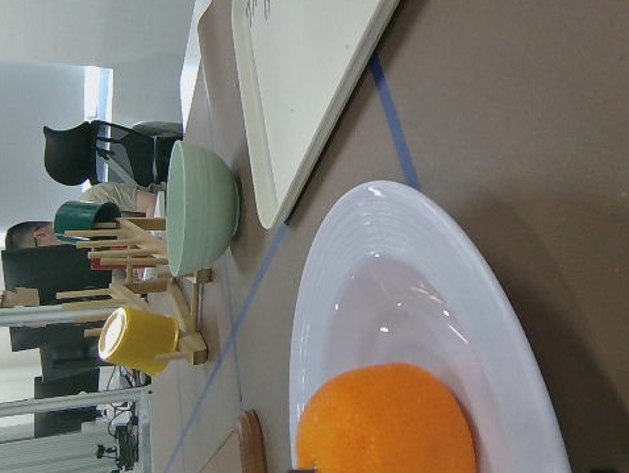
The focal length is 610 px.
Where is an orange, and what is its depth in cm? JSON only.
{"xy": [386, 419], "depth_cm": 20.1}
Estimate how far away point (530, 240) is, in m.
0.208
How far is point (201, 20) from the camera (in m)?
0.775
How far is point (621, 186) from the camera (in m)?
0.174
